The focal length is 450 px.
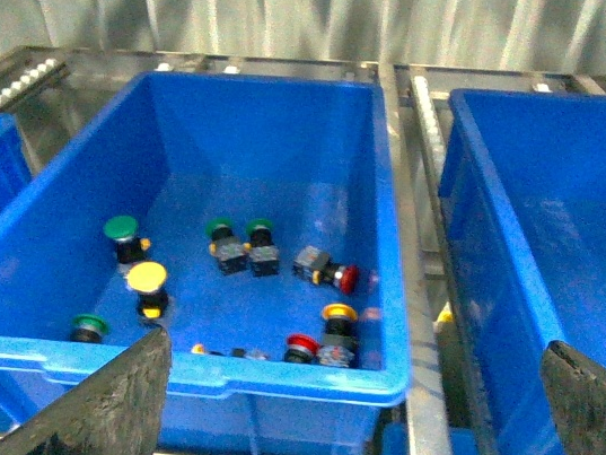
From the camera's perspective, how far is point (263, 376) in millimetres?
285

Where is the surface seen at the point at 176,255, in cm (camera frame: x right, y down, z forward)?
(-17.1, 3.9, 61.1)

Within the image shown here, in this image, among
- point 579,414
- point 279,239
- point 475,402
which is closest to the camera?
point 579,414

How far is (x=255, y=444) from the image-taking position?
1.245 feet

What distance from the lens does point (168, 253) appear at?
2.014ft

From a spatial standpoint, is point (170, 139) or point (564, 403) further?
point (170, 139)

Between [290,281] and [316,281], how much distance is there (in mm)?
35

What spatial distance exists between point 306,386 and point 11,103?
3.047 ft

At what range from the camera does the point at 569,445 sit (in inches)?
3.40

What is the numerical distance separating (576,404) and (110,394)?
0.087 m

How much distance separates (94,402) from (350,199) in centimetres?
64.2

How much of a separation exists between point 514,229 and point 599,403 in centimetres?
35.4

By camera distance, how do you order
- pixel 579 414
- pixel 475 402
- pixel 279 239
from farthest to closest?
1. pixel 279 239
2. pixel 475 402
3. pixel 579 414

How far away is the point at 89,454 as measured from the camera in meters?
0.069

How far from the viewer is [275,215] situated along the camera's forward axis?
689 mm

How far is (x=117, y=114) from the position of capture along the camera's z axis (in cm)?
58.7

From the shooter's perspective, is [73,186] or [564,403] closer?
[564,403]

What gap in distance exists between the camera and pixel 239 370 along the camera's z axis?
288 millimetres

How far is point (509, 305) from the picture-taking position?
15.47 inches

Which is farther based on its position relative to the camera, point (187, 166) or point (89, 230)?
point (187, 166)

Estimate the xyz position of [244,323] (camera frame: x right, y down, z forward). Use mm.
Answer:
(-68, 111, 519)

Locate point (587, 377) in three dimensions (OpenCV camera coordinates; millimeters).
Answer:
(54, 28, 82)

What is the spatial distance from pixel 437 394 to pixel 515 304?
0.397 ft
